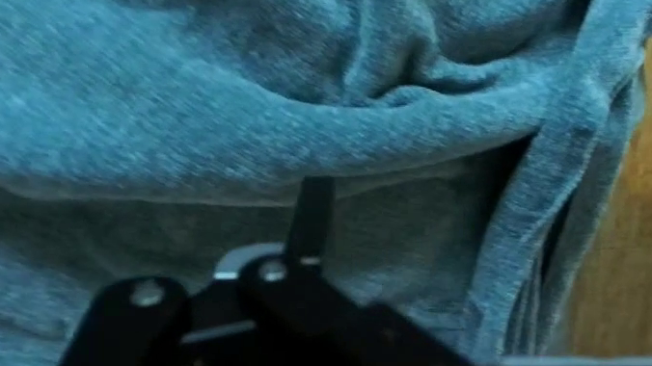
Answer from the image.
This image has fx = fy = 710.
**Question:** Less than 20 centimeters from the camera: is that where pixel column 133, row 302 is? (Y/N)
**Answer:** Y.

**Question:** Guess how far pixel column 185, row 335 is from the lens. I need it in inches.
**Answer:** 4.5 inches.

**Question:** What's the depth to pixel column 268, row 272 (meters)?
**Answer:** 0.118 meters.

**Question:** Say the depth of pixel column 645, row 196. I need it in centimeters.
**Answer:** 104.7 centimeters.

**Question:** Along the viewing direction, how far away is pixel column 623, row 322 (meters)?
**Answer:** 1.152 meters.

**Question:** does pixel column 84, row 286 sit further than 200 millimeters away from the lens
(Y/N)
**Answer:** Y.

